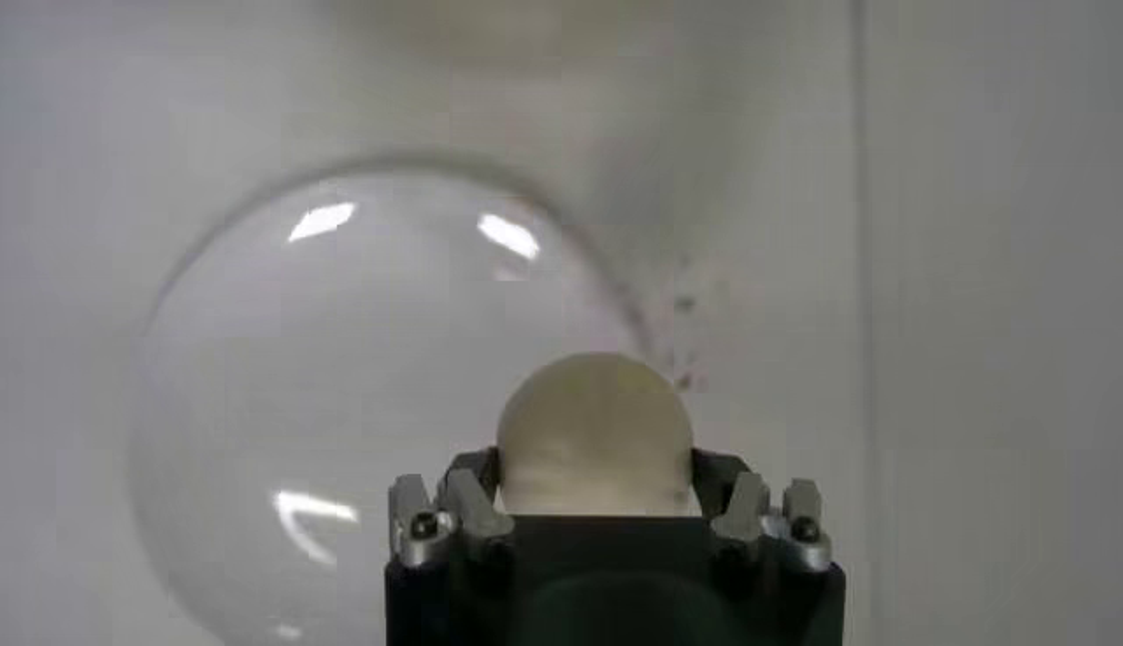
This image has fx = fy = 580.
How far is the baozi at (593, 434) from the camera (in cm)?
22.0
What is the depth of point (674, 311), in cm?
42.0
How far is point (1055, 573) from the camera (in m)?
0.471
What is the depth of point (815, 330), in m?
0.439
